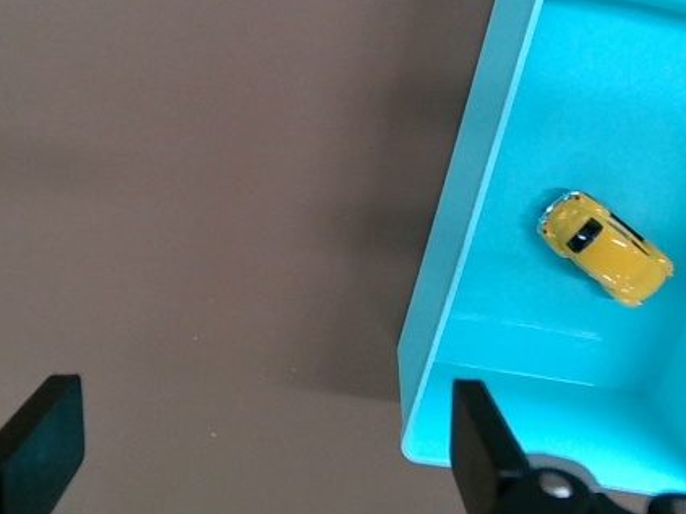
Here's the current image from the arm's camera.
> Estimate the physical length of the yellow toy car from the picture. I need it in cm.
9.4 cm
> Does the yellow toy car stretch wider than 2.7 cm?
Yes
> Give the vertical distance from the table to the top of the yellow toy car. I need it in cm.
3.6 cm
